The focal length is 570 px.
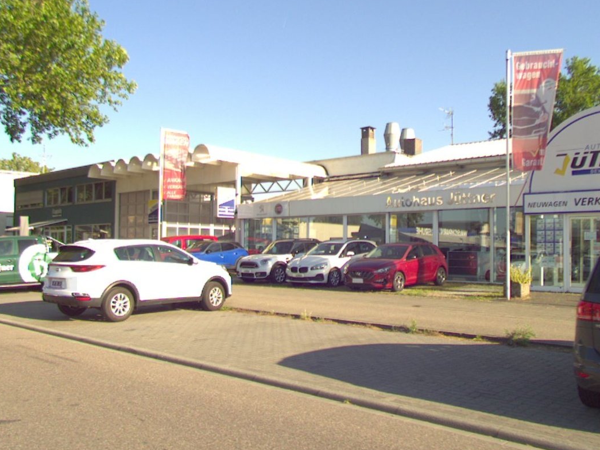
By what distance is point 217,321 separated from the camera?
12.5 m

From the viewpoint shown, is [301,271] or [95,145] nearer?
[301,271]

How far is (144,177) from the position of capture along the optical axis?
3277 centimetres

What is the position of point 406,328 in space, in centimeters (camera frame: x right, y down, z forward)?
(208, 195, 1110)

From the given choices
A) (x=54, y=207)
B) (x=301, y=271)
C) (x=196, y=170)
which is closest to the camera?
(x=301, y=271)

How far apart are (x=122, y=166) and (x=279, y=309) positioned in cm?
2168

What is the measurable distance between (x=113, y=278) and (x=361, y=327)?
5046mm

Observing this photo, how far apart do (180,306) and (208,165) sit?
54.5ft

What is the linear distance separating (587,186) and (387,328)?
7999 mm

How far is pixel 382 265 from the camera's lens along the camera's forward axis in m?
17.4

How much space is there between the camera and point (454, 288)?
1925 cm

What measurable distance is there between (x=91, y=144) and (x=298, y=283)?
12.6 meters

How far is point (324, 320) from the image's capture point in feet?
39.7

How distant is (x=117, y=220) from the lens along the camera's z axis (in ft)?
119

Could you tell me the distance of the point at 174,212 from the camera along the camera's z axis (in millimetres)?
39623

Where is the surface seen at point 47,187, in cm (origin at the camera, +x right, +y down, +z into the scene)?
(-1866, -271, 4256)

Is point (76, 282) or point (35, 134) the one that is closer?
point (76, 282)

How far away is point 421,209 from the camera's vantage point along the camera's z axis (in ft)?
69.7

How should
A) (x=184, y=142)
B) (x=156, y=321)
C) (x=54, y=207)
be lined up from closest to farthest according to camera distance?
(x=156, y=321), (x=184, y=142), (x=54, y=207)

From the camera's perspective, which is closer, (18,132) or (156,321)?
(156,321)

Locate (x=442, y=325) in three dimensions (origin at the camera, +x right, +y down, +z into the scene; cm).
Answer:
(283, 194, 1133)

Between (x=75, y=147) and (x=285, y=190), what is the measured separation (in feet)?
40.2

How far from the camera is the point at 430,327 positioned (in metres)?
10.9
